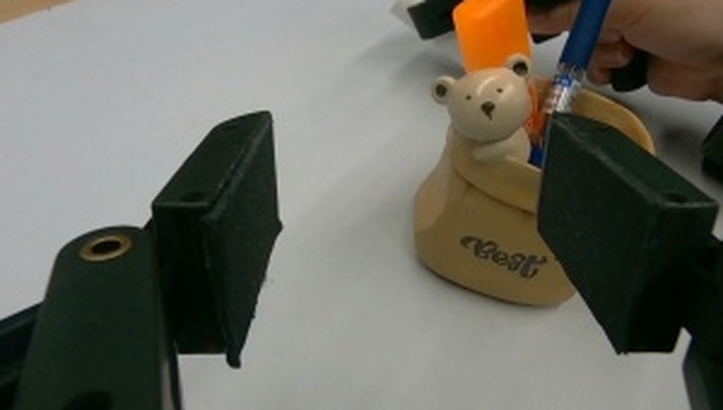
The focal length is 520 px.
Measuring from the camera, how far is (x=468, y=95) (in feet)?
0.574

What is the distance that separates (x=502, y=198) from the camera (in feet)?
0.632

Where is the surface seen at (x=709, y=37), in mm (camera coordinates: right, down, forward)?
(182, -87, 262)

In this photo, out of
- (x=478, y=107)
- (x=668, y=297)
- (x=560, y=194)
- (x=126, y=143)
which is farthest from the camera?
(x=126, y=143)

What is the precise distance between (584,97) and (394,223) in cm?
10.6

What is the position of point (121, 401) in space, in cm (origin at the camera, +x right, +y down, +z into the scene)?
(-2.3, 1.8, 5.0)

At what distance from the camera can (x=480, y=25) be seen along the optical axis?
0.178m

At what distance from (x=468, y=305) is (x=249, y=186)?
16.5cm

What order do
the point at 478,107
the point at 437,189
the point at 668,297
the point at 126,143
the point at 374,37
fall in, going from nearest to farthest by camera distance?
the point at 668,297
the point at 478,107
the point at 437,189
the point at 126,143
the point at 374,37

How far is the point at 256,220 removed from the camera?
0.314ft

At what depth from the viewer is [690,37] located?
26.5 cm

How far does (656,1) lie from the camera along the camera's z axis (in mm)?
263

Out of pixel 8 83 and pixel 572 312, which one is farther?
pixel 8 83

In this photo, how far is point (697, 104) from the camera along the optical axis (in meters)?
0.365

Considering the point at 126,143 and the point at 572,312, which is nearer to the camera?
the point at 572,312

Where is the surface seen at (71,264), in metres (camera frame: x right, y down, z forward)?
(-0.039, 0.008, 0.071)

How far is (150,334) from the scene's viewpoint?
0.191ft

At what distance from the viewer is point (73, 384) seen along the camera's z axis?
0.052 m

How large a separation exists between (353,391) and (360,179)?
0.386 feet

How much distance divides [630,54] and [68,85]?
0.339 metres

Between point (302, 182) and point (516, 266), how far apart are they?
121 millimetres

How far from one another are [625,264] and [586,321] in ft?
0.551

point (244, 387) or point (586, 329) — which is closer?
point (244, 387)
